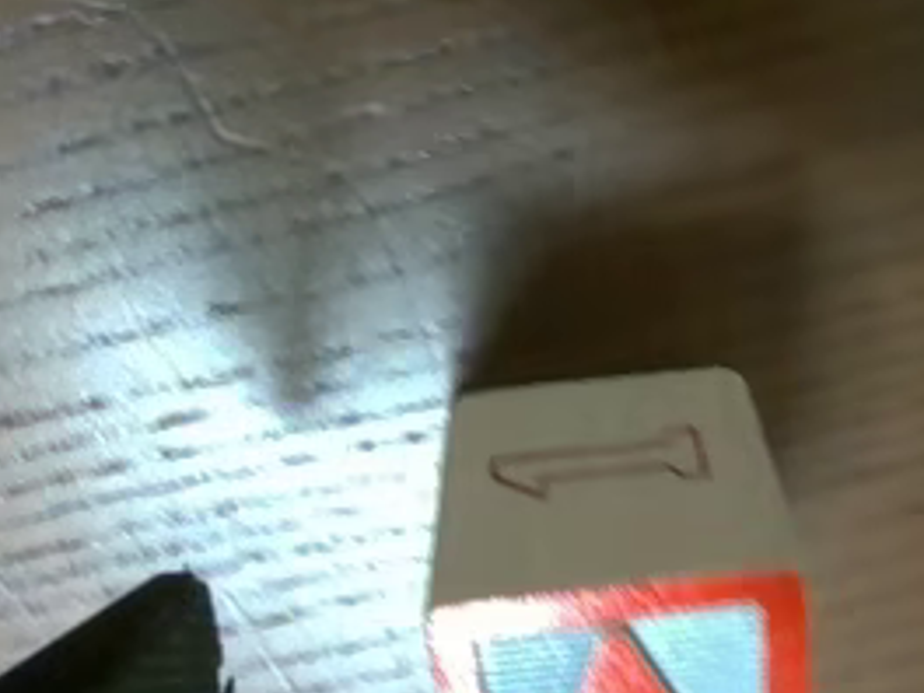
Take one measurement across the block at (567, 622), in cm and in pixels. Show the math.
True size ≈ 2.9 cm
Opposite edges: (428, 637), (804, 597)
Size in the image = √((804 − 428)² + (637 − 597)²) = 378 px
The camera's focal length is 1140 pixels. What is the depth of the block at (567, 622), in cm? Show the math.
Distance = focal length × true size / size in the image = 1140 × 2.9 / 378 = 8.7 cm
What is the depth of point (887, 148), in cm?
10.4
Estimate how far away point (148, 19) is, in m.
0.094
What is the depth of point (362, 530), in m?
0.117
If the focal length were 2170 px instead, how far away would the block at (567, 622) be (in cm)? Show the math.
Distance = focal length × true size / size in the image = 2170 × 2.9 / 378 = 16.6 cm
